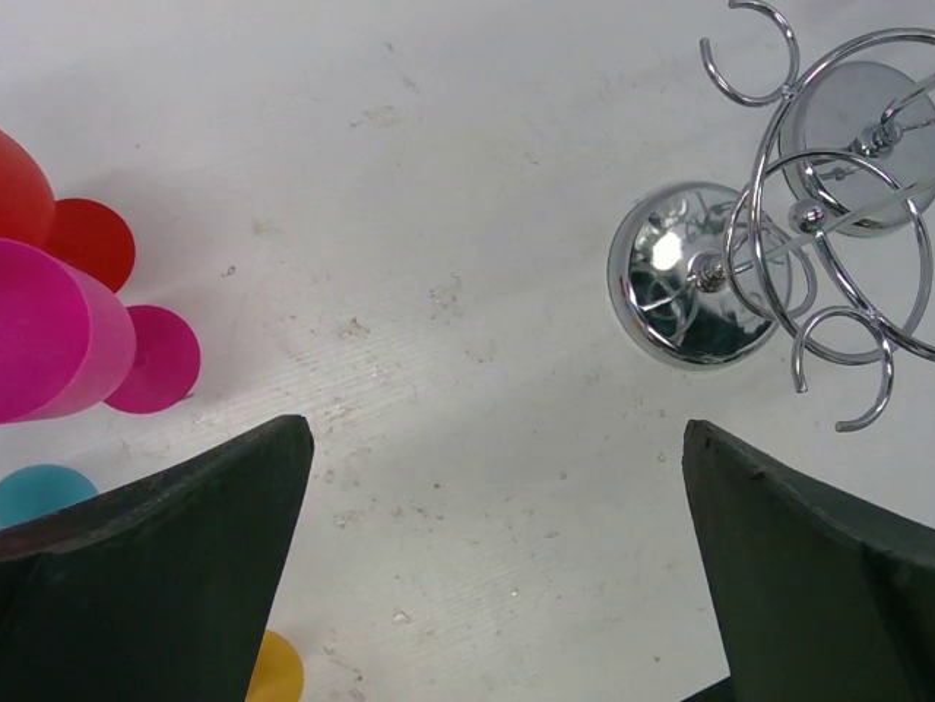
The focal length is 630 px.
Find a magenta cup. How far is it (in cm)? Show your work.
Location: (18, 340)
Edges: (18, 242), (18, 421)
Size in pixels = 421 - 242 = 179 px
Real size ≈ 7.9 cm
Depth = focal length * real size / size in pixels = 630 * 7.9 / 179 = 27.8 cm
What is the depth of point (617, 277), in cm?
48.3
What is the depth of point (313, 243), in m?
0.46
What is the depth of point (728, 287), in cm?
48.6
